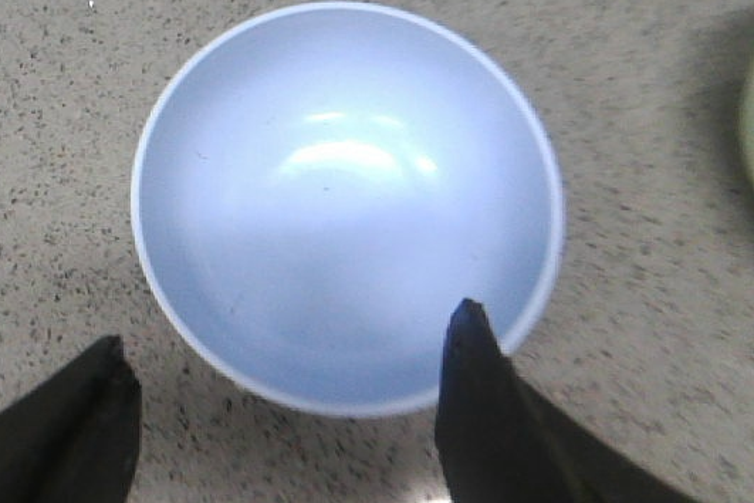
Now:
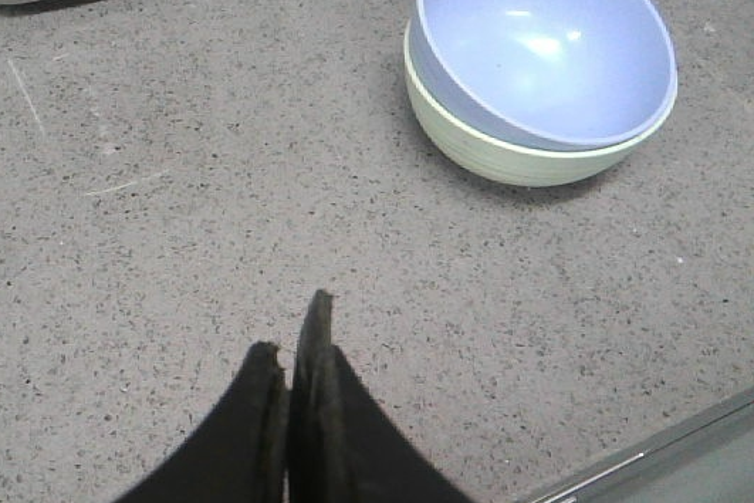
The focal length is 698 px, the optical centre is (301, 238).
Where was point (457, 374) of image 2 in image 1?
out of view
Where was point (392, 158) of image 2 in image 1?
[681, 187]
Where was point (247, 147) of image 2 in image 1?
hidden
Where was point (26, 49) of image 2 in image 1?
out of view
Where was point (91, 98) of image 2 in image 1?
hidden
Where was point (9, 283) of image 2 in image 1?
hidden
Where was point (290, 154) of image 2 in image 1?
hidden
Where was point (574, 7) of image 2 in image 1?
out of view
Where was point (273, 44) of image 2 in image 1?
out of view
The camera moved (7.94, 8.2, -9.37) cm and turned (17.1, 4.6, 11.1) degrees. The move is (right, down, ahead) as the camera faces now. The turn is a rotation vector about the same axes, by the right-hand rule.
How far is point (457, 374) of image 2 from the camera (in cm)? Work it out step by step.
Match in image 1: out of view, so can't triangulate
Depth by eye ≈ 31.4 cm
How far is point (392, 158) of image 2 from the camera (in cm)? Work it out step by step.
Match in image 1: (681, 187)
Lens distortion: small
Corrected for the turn = (681, 187) rotated by (-17.1, -4.6, -11.1) degrees = (618, 329)
Disparity in x = 618 - 392 = 226 px
Pixels from centre = 618 - 301 = 317 px
Depth = (focal length · move right - pixels from centre · move ahead) / disparity = (698 · 7.94 - 317 · (-9.37)) / 226 = (5542.12 - (-2970.29)) / 226 = 8512.41 / 226 = 37.7 cm
